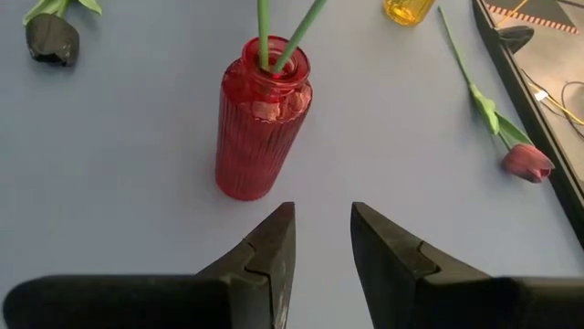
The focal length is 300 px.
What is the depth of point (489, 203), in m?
0.320
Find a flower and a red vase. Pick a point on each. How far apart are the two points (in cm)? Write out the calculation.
Flower: at (526, 163), depth ≈ 32.9 cm
Red vase: at (266, 99), depth ≈ 15.1 cm
Gap in the image plane ≈ 27.6 cm
Depth gap = 32.9 - 15.1 = 17.8 cm
Straight-line distance = √(gap in the image plane² + depth gap²) = √(27.6² + 17.8²) = 32.8 cm
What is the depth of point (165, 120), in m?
0.261
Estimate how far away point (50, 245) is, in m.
0.195
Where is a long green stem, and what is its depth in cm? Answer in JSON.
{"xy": [457, 53], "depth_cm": 43.8}
